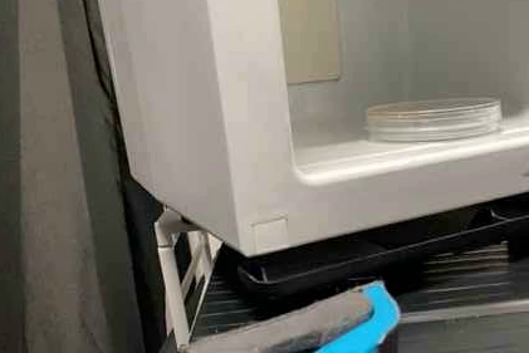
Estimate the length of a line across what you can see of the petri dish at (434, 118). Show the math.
True span: about 9.4 cm
Edge pixels: (366, 126), (501, 116)
Span in pixels = sqrt((501 - 366)^2 + (126 - 116)^2) = 135 px
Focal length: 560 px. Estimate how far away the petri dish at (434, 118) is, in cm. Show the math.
Distance = focal length * true span / span in pixels = 560 * 9.4 / 135 = 39.0 cm
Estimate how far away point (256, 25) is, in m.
0.275
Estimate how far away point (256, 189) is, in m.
0.296
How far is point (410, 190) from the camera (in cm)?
33.6
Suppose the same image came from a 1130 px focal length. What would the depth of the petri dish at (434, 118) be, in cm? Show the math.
Distance = focal length * true span / span in pixels = 1130 * 9.4 / 135 = 78.7 cm
